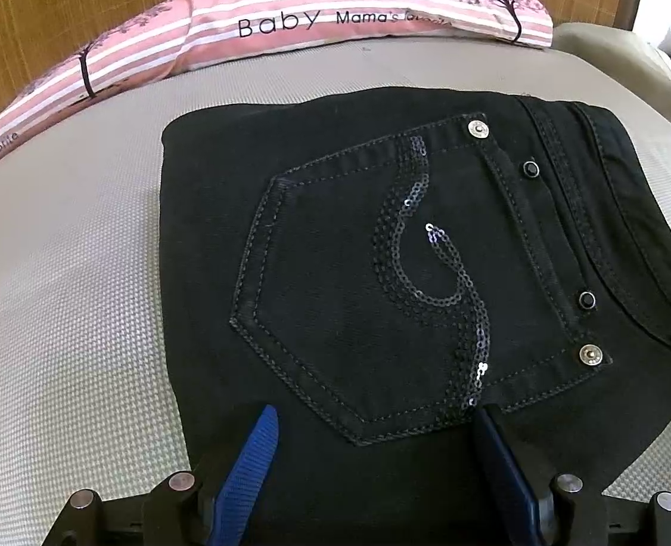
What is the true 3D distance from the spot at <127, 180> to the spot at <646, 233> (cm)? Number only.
33.7
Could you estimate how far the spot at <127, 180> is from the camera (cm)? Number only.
24.0
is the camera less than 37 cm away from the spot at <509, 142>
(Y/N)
Y
